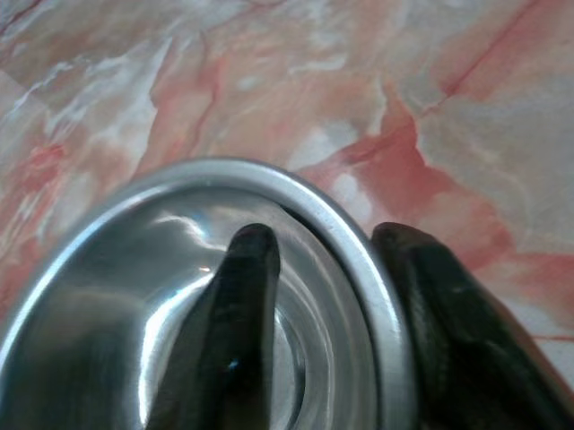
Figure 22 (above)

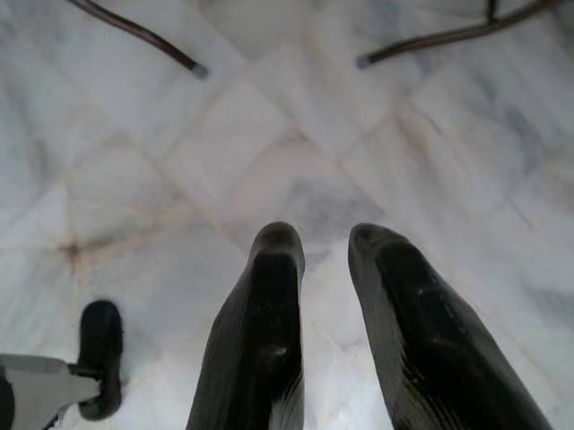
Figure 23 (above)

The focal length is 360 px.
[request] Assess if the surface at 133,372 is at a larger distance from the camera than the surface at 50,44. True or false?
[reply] False
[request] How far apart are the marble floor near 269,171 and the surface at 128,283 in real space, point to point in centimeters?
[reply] 33.5
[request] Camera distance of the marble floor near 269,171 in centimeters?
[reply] 70.6
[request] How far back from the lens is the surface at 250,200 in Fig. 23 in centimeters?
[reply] 69.5
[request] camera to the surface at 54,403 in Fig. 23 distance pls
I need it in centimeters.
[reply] 44.1
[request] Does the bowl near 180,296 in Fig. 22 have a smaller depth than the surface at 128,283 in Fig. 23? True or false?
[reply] True
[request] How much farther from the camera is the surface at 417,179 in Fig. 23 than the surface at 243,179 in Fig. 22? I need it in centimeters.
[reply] 61.1
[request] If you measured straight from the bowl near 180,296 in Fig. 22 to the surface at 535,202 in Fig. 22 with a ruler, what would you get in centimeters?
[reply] 13.2
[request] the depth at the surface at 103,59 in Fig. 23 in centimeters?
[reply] 80.3
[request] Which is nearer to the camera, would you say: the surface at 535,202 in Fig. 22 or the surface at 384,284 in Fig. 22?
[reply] surface at 384,284 in Fig. 22
